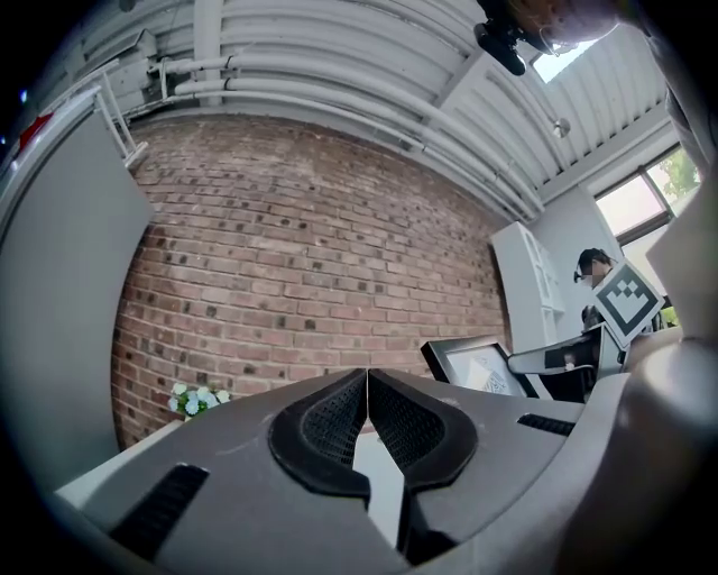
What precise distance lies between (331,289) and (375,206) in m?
0.526

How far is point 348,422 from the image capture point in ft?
0.267

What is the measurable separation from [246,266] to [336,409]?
2.138ft

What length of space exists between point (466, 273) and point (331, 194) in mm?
924

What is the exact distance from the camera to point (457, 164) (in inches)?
46.03

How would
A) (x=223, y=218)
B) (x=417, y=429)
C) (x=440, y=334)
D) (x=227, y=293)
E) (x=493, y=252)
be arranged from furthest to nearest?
(x=493, y=252), (x=440, y=334), (x=223, y=218), (x=227, y=293), (x=417, y=429)

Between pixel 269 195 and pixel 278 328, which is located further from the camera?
pixel 269 195

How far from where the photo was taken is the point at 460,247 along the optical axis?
1.048 m

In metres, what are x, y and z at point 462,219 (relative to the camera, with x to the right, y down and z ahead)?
(0.789, -0.527, 1.177)

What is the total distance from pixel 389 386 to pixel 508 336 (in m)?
1.462

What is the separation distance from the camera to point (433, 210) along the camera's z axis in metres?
1.053

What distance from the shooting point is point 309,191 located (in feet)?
2.436

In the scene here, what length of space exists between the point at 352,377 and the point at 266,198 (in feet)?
2.745

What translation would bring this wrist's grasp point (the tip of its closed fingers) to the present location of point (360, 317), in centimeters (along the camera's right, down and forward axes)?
(-1.5, 6.9, 55.4)

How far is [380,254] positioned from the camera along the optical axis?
0.783 meters

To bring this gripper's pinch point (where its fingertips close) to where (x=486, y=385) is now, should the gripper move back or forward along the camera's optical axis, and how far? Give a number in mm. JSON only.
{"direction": "forward", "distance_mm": 25}

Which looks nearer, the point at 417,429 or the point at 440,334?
the point at 417,429

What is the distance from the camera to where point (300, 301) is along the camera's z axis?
0.598 m

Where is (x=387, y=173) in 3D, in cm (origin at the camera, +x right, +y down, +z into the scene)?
(16.5, -74.6, 99.7)

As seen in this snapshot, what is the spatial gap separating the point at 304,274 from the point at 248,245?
0.830ft

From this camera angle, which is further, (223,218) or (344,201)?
(344,201)

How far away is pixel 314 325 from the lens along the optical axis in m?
0.593

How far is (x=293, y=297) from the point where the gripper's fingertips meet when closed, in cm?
54.8

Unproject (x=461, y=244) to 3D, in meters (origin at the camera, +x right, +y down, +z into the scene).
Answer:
(0.686, -0.292, 1.064)

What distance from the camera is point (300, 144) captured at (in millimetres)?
818

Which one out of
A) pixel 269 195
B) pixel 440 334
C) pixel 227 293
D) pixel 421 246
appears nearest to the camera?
pixel 227 293

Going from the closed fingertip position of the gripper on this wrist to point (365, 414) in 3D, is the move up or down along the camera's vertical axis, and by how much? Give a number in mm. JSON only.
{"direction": "down", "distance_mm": 32}
